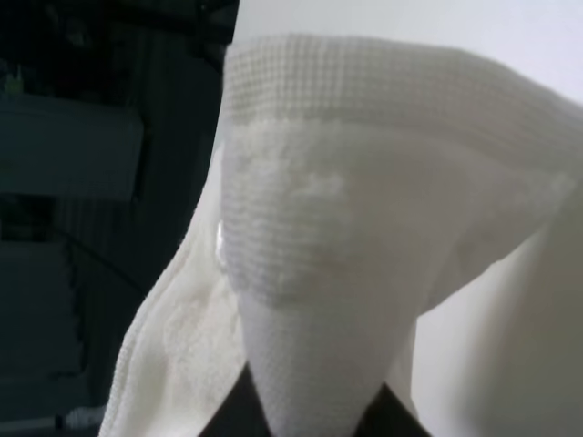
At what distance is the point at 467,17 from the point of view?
7.79 inches

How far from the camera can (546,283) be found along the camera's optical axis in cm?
17.2

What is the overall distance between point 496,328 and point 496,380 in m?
0.018

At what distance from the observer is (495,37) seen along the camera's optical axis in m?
0.189

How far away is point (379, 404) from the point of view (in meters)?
0.090

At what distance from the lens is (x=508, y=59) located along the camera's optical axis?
18.5 cm

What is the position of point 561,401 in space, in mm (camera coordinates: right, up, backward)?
(81, -55, -169)

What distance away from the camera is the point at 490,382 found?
0.193 metres

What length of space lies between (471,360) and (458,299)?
2.2 centimetres

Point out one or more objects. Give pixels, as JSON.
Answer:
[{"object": "cream off-white towel", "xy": [364, 209]}]

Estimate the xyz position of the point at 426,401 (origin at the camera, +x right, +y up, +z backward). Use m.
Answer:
(0.052, -0.071, -0.220)

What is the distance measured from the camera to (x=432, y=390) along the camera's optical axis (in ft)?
0.712

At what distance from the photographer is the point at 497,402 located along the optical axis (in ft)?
0.624

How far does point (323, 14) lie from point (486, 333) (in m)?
0.174

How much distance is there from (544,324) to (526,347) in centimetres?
1.1
